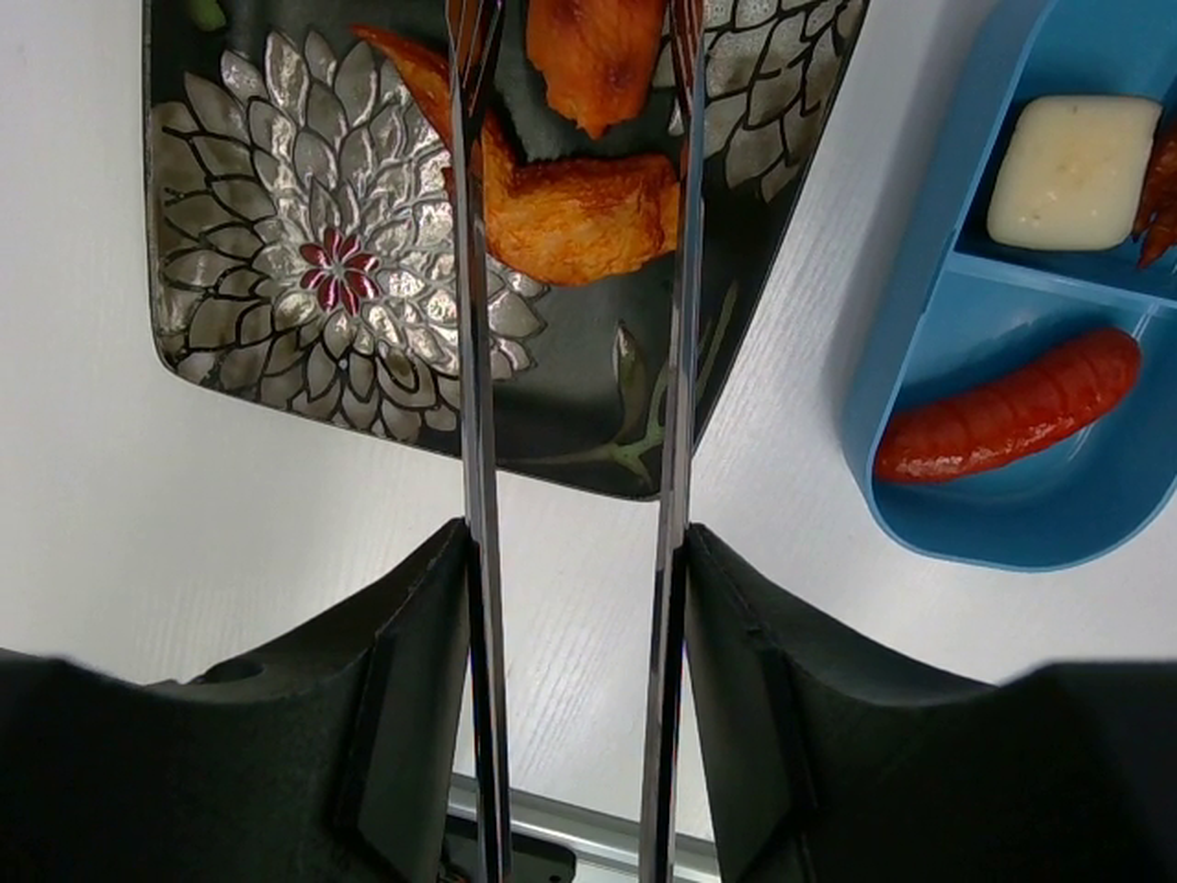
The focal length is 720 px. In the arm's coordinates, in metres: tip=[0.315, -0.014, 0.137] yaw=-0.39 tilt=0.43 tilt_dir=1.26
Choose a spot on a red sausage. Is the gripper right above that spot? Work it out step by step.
Red sausage: pixel (1012, 418)
Going straight down, the gripper lands at: (598, 363)
Error right in the picture: about 0.139 m
Error up in the picture: about -0.009 m
Picture right, in the arm's axes = (cos(yaw), sin(yaw)) = (cos(-0.39), sin(-0.39)) = (0.925, -0.380)
Picture up, in the arm's axes = (-sin(yaw), cos(yaw)) = (0.380, 0.925)
Move = error right * picture right + error up * picture up = 0.139 * (0.925, -0.380) + (-0.009) * (0.380, 0.925) = (0.125, -0.061) m
New position = tip + move = (0.315, -0.014) + (0.125, -0.061) = (0.440, -0.075) m
Length of the move = sqrt(0.125^2 + (-0.061)^2) = 0.139 m
Lined up (within 0.02 m)? 0.139 >= 0.02, so no
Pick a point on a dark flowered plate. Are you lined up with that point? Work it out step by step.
Dark flowered plate: pixel (300, 210)
Going straight down, the gripper lands at: (598, 363)
Error right in the picture: about -0.101 m
Error up in the picture: about 0.050 m
Picture right, in the arm's axes = (cos(yaw), sin(yaw)) = (cos(-0.39), sin(-0.39)) = (0.925, -0.380)
Picture up, in the arm's axes = (-sin(yaw), cos(yaw)) = (0.380, 0.925)
Move = error right * picture right + error up * picture up = -0.101 * (0.925, -0.380) + 0.050 * (0.380, 0.925) = (-0.074, 0.085) m
New position = tip + move = (0.315, -0.014) + (-0.074, 0.085) = (0.241, 0.071) m
Length of the move = sqrt((-0.074)^2 + 0.085^2) = 0.113 m
Lined up (within 0.02 m)? 0.113 >= 0.02, so no
